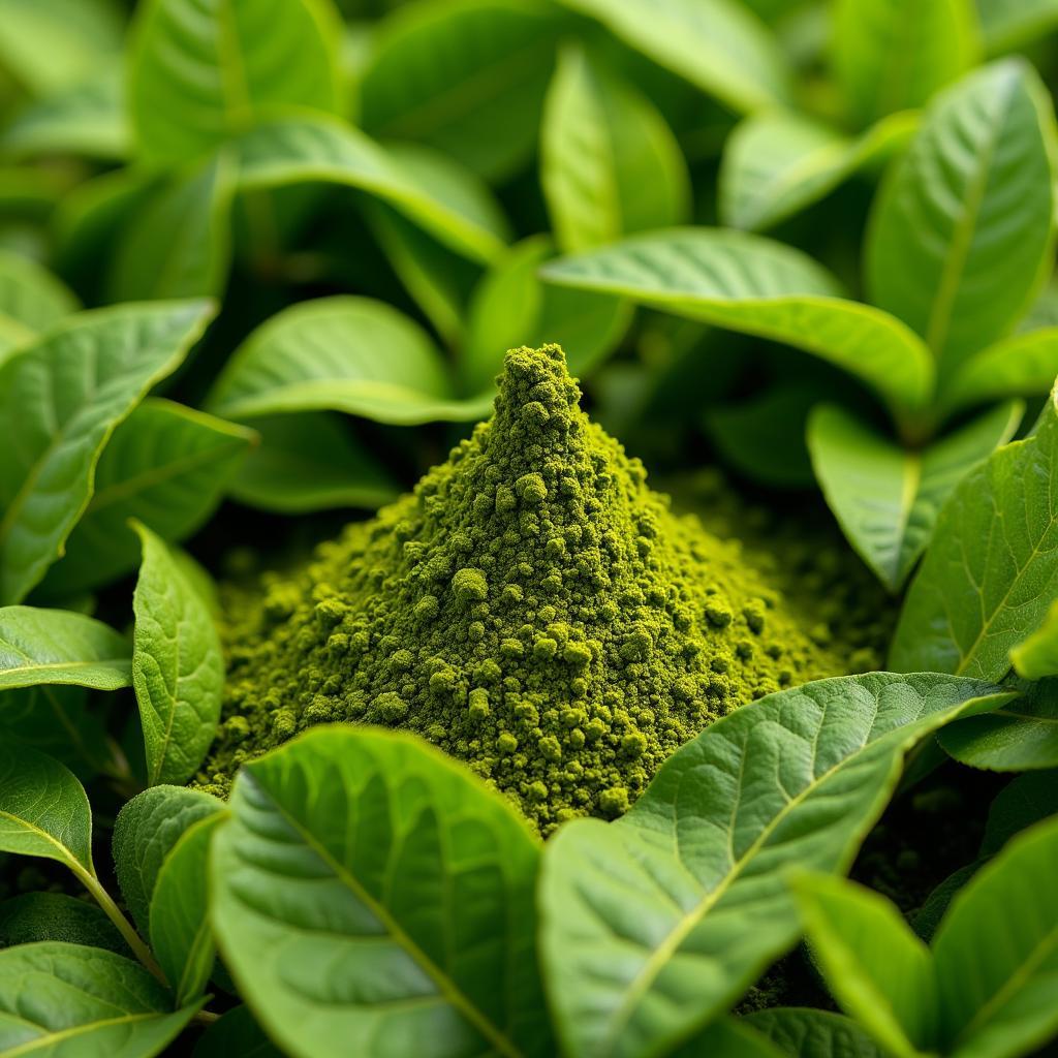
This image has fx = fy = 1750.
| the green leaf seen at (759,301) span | 3 inches. |
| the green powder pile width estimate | 4 inches. |
